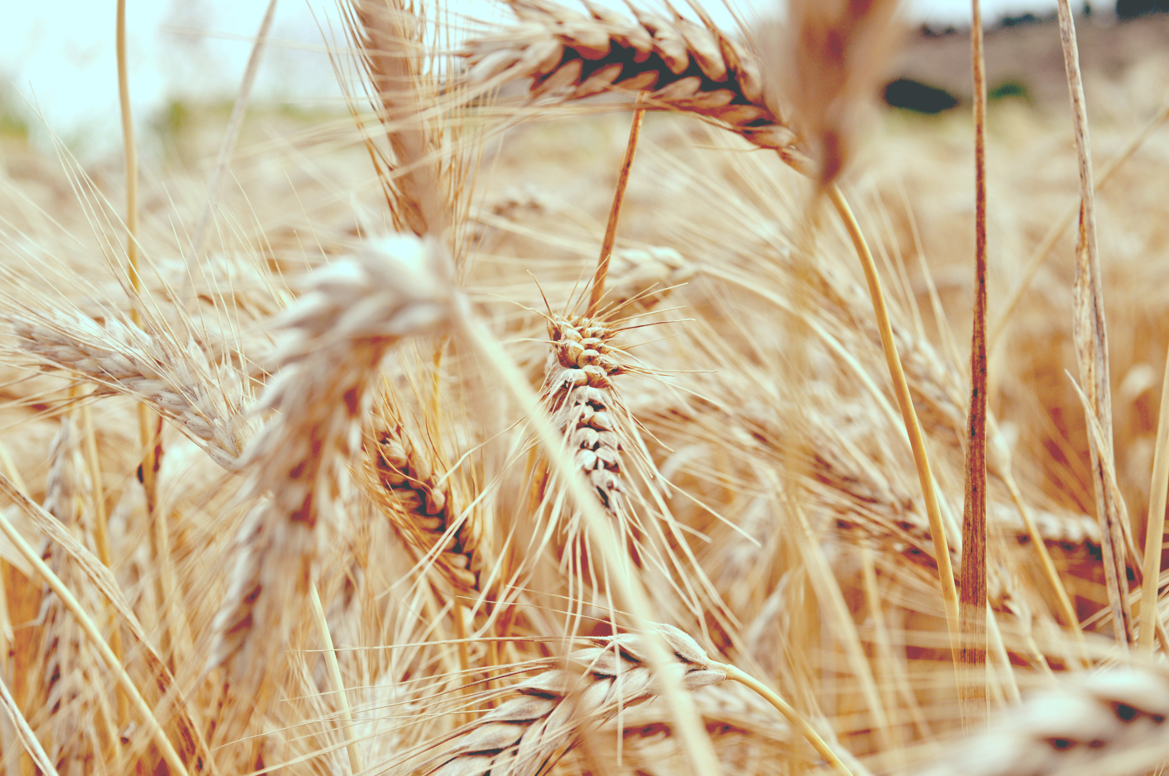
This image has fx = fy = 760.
<question>If you stretched a string from point (579, 45) straight to the tall straw stem at pixel (907, 415), how long would it be? No need to be exact. Tell me briefly.</question>
<answer>roughly 4 in</answer>
<question>Determine whether the tall straw stem at pixel (907, 415) is positioned at a distance of less than 3 in from the camera.</question>
<answer>no</answer>
<question>Answer this for the image: point (579, 45) closer to the camera than point (135, 372)?</question>
<answer>yes</answer>
